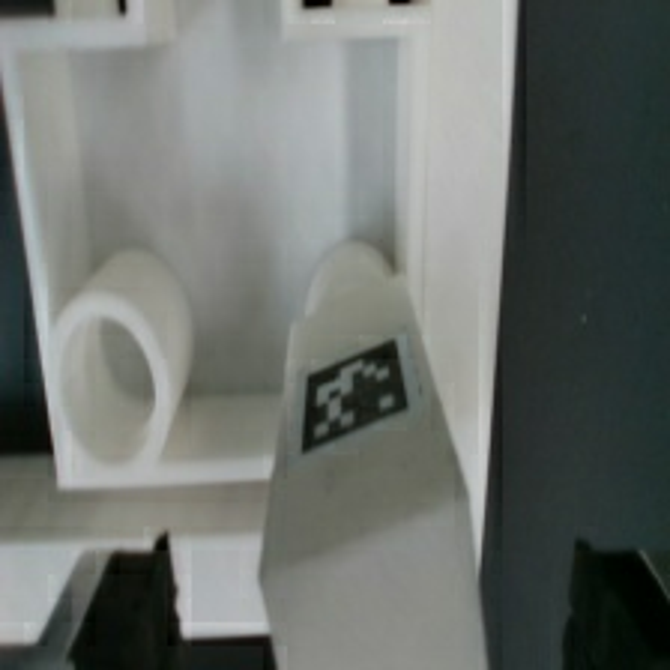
the point at <91, 306> distance to camera: 129 millimetres
true distance the point at <151, 477> to the point at <273, 177>: 63 millimetres
depth reading for the point at <219, 294>: 154 millimetres
lens-to-point at <151, 477> distance: 141 millimetres
viewer distance to the point at <273, 177>: 147 millimetres
